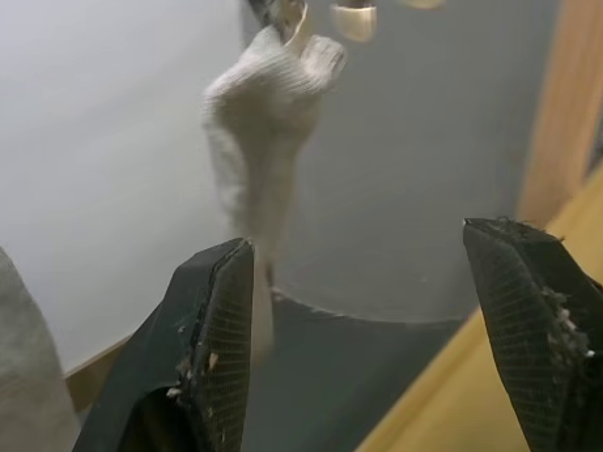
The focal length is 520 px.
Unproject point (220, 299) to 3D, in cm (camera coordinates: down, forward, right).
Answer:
(1.1, 7.9, -1.2)

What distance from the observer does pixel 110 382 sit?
6.7 cm

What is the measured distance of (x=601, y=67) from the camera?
371 millimetres

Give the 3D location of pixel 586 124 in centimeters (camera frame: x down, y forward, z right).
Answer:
(-8.1, 39.8, 22.7)

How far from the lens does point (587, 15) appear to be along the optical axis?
358 millimetres

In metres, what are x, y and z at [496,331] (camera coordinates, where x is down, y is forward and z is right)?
(0.019, 0.092, 0.035)

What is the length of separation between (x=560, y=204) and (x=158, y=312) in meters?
0.437

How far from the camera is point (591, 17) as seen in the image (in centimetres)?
35.8

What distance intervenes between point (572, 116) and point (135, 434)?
0.425 m

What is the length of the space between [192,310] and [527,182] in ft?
1.440

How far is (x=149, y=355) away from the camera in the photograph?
69mm

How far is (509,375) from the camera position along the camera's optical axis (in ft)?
0.282

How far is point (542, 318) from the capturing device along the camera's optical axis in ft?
0.231

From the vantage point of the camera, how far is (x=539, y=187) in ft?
1.447

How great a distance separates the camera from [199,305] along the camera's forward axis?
0.077 m
